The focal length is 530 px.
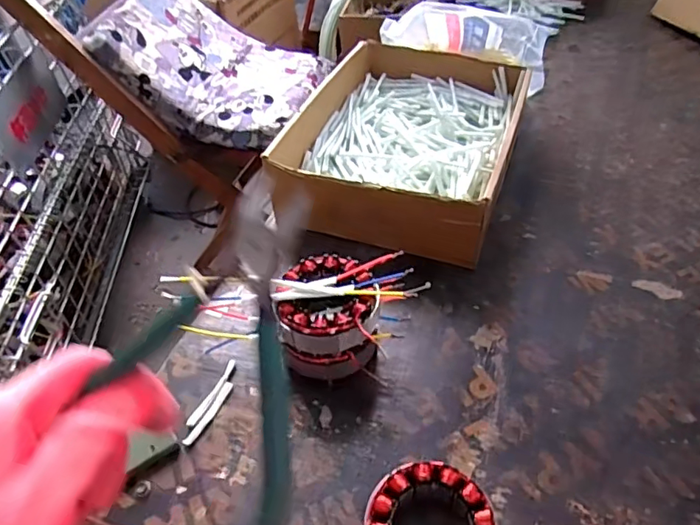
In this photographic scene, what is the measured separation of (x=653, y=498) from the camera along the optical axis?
38.5 centimetres

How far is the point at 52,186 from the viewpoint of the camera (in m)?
1.00

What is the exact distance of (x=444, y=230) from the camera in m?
0.53

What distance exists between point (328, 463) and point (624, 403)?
0.25 meters

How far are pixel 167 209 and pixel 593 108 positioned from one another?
1.16 meters

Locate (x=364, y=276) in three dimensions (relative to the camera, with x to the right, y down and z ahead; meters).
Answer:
(0.013, 0.012, 0.456)

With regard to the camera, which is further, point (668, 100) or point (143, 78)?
point (143, 78)

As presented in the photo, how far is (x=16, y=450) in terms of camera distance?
0.20 meters

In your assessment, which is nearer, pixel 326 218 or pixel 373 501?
pixel 373 501

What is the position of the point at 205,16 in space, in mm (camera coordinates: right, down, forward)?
(-324, -555, 1229)

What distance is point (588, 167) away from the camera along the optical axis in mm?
676

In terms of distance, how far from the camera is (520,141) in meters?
0.72

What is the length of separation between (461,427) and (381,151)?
35.6 cm

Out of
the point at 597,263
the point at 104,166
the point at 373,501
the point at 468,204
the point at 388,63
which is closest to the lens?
the point at 373,501

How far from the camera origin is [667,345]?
478 mm

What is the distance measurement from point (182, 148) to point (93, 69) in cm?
20.6

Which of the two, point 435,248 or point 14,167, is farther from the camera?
point 14,167

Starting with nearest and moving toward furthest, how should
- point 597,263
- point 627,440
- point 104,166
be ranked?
1. point 627,440
2. point 597,263
3. point 104,166

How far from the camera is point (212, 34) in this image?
1.21 metres

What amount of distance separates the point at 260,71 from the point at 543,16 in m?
0.61

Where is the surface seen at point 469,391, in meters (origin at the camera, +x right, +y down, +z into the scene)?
(0.104, 0.112, 0.459)

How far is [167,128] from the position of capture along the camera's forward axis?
1.08m

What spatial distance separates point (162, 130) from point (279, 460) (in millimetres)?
999
